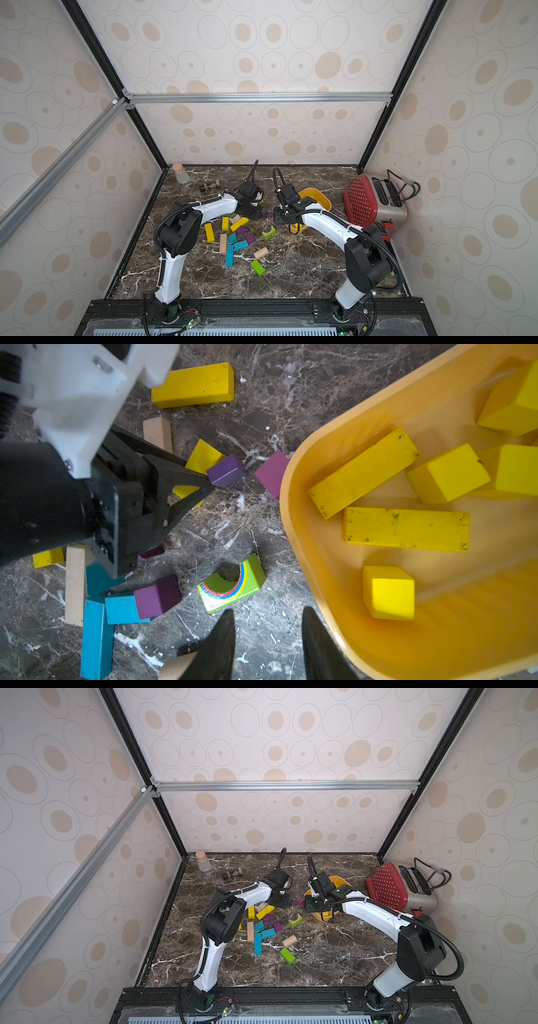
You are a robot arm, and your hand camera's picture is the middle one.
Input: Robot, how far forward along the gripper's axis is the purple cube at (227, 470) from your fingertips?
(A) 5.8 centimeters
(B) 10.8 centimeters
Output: B
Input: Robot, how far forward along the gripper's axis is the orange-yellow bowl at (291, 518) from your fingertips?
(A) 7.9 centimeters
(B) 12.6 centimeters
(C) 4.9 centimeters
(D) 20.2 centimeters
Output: C
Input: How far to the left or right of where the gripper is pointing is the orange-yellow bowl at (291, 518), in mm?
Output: Right 15 millimeters
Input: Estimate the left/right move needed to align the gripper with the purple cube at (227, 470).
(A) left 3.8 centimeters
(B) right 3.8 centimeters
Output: A
